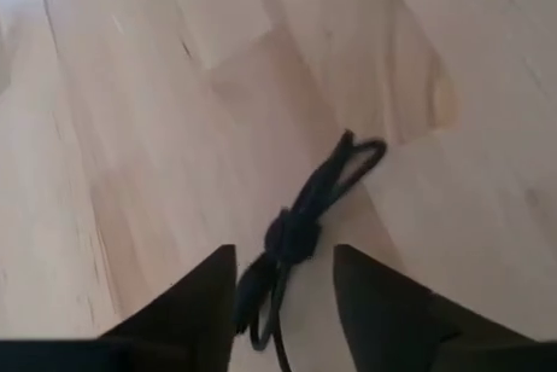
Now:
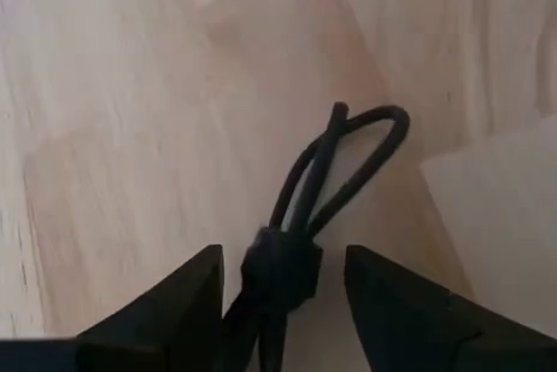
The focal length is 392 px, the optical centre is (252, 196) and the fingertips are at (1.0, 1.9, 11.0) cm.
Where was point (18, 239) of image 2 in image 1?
[90, 244]
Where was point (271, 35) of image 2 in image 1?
[257, 88]
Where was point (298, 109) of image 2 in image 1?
[279, 138]
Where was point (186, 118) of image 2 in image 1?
[202, 150]
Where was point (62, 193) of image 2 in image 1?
[119, 207]
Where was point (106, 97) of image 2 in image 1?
[146, 138]
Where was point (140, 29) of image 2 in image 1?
[167, 89]
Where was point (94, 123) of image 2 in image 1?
[139, 157]
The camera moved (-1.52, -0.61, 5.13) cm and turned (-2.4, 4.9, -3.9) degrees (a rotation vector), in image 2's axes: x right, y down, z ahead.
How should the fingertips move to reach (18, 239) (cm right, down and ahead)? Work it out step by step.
Match in image 1: (90, 244)
Lens distortion: small
Corrected for the turn = (90, 244) rotated by (2.4, -4.9, 3.9) degrees = (47, 216)
Shift in x = 47 - 18 = 29 px
Pixels from centre = 47 - 252 = -205 px
Depth = (focal length · move right - pixels from centre · move ahead) / shift = (392 · (-1.52) - (-205) · 5.13) / 29 = (-595.84 - (-1051.65)) / 29 = 455.81 / 29 = 15.7 cm
Right of the camera = (x - centre x) · depth / focal length = (18 - 252) · 15.7 / 392 = -9.4 cm
Down from the camera = (y - centre y) · depth / focal length = (239 - 196) · 15.7 / 392 = 1.7 cm
From the fingertips = (right, down, depth) - fingertips = (-9.4, 1.7, 15.7) - (1.0, 1.9, 11.0) = (-10.4, -0.2, 4.7) cm
Would closing now pinch that exact spot? no
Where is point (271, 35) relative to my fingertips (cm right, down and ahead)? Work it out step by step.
Match in image 1: (257, 88)
Lens distortion: small
Corrected for the turn = (257, 88) rotated by (2.4, -4.9, 3.9) degrees = (231, 69)
Shift in x = 231 - 271 = -40 px
Pixels from centre = 231 - 252 = -21 px
Depth = (focal length · move right - pixels from centre · move ahead) / shift = (392 · (-1.52) - (-21) · 5.13) / (-40) = (-595.84 - (-107.73)) / (-40) = -488.11 / (-40) = 12.2 cm
Right of the camera = (x - centre x) · depth / focal length = (271 - 252) · 12.2 / 392 = 0.6 cm
Down from the camera = (y - centre y) · depth / focal length = (35 - 196) · 12.2 / 392 = -5.0 cm
From the fingertips = (right, down, depth) - fingertips = (0.6, -5.0, 12.2) - (1.0, 1.9, 11.0) = (-0.4, -6.9, 1.2) cm
Would closing now pinch that exact spot? no
